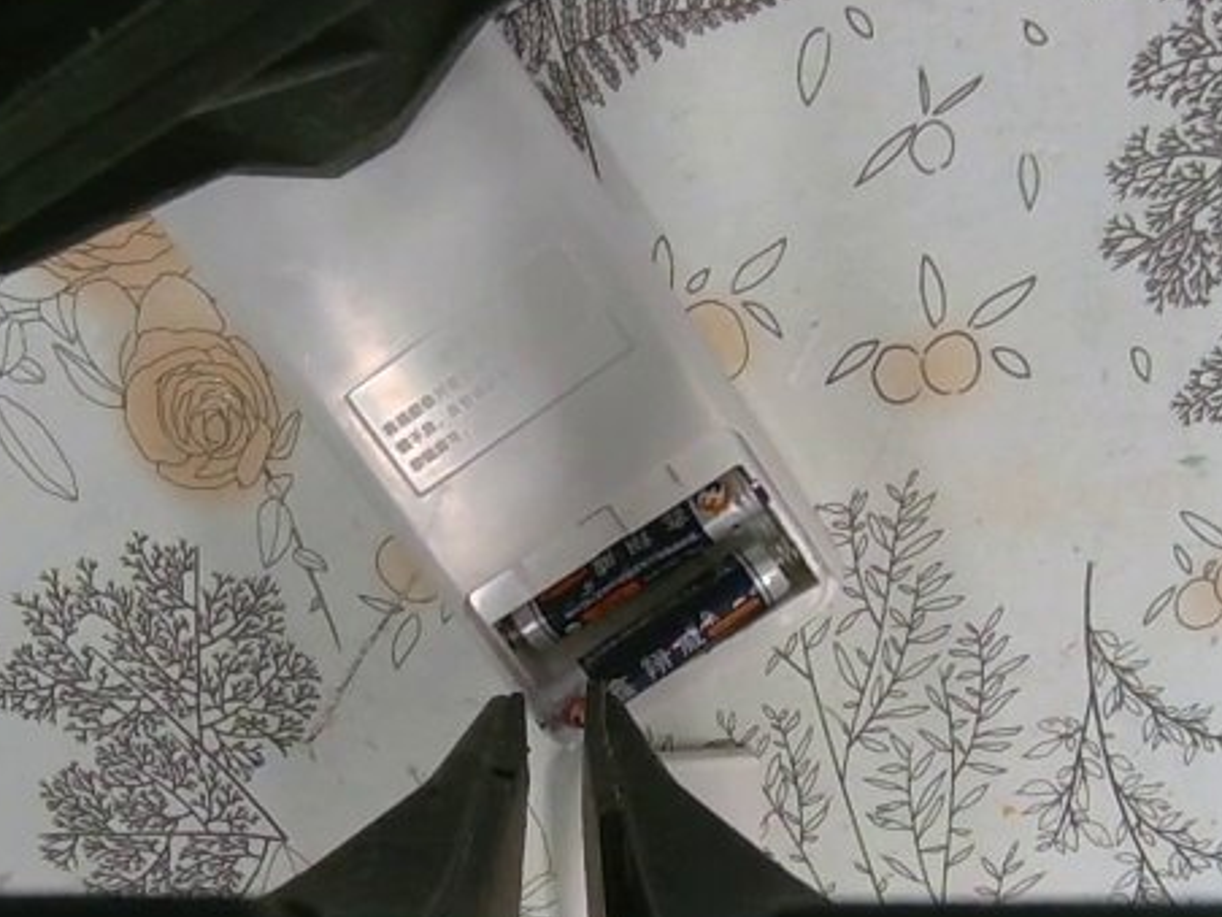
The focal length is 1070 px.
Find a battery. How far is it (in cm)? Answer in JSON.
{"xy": [728, 501], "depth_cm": 15.8}
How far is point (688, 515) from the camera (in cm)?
15.9
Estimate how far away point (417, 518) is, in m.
0.16
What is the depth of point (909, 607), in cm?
17.5
